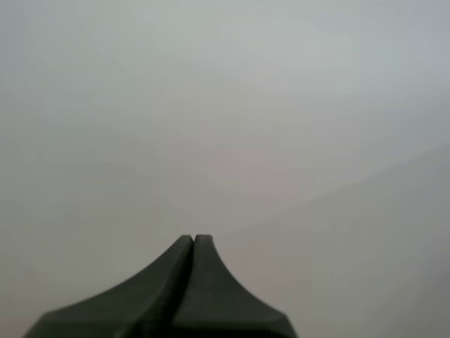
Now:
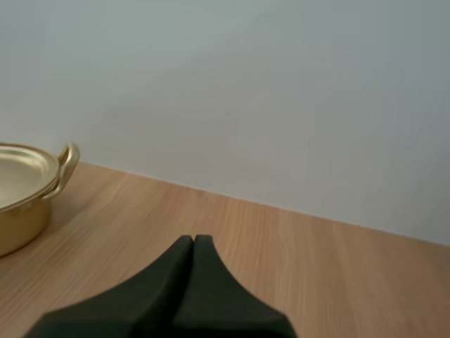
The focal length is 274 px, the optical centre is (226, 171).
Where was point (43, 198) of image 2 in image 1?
out of view
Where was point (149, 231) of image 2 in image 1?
out of view
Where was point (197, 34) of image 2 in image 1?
[101, 276]
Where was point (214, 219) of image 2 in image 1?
out of view
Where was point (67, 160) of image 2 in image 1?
out of view
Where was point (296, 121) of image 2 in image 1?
out of view
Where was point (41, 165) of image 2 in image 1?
out of view
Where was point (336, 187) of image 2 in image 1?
out of view
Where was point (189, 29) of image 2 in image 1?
[93, 271]
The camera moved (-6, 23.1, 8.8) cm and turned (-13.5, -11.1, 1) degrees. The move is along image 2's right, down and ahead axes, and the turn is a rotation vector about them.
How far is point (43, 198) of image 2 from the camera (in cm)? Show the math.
In image 1: out of view, so can't triangulate
Depth by eye ≈ 28.6 cm
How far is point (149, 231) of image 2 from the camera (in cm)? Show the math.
In image 1: out of view, so can't triangulate
Depth by eye ≈ 35.0 cm
